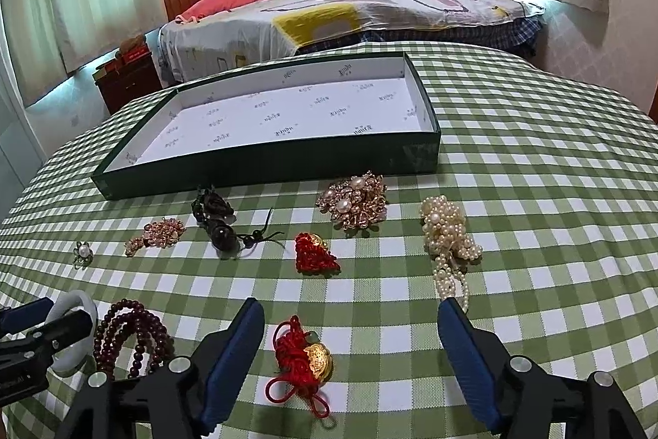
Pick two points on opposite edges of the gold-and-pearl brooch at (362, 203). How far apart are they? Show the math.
Actual size ≈ 3.8 cm
Edges: (330, 215), (385, 196)
Size in the image = √((385 - 330)² + (215 - 196)²) = 58 px
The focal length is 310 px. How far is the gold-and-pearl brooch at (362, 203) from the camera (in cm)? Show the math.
Depth = focal length · actual size / size in the image = 310 · 3.8 / 58 = 20.3 cm
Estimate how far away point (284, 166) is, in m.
0.220
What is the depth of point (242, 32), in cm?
64.8
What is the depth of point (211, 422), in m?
0.057
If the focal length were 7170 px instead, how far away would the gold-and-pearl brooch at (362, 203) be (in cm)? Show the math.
Depth = focal length · actual size / size in the image = 7170 · 3.8 / 58 = 469.8 cm
